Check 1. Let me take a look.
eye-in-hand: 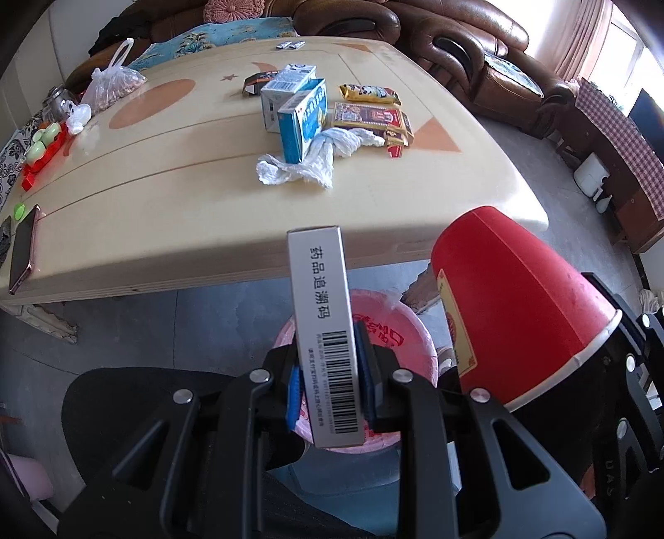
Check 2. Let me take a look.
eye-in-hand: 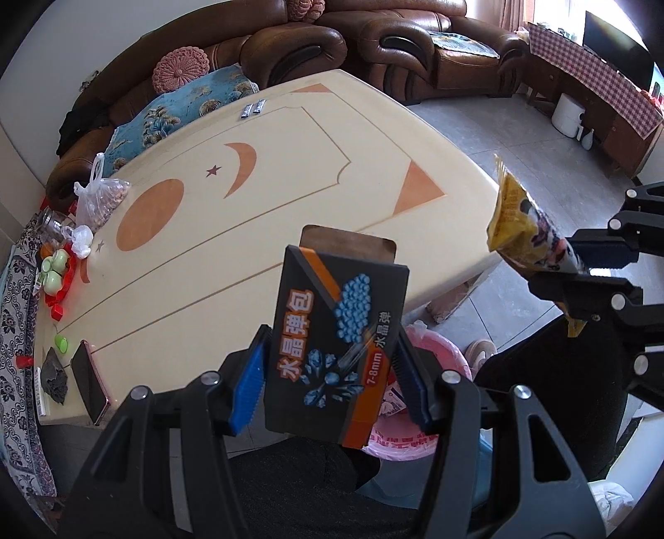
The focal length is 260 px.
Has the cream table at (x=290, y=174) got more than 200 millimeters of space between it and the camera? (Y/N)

Y.

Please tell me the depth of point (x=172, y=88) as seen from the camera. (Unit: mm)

Roughly 966 millimeters.

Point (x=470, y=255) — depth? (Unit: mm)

Roughly 306 millimeters.

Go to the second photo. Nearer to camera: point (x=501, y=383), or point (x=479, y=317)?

Point (x=501, y=383).

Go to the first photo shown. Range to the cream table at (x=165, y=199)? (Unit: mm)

Roughly 224 millimeters.

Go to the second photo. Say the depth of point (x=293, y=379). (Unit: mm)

Roughly 96 millimeters.

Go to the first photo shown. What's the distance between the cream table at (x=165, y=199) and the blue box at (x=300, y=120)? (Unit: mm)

Roughly 162 millimeters.

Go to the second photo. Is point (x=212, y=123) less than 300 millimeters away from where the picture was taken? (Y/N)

N.

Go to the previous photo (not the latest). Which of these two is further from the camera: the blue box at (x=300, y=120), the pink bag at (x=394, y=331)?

The pink bag.

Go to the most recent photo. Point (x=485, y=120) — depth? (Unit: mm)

Roughly 1196 millimeters.

